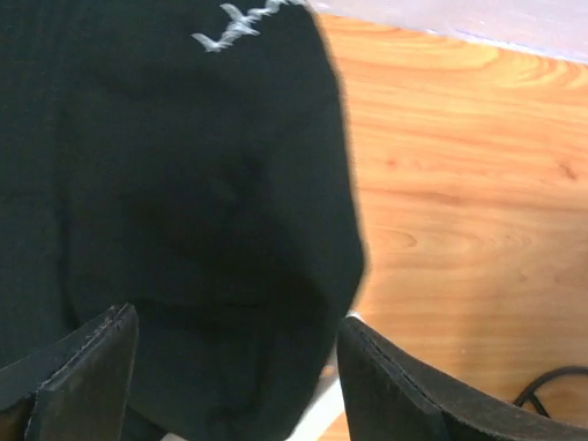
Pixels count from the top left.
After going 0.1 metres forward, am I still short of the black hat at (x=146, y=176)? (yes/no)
no

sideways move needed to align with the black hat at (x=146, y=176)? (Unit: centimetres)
left by 3.3 centimetres

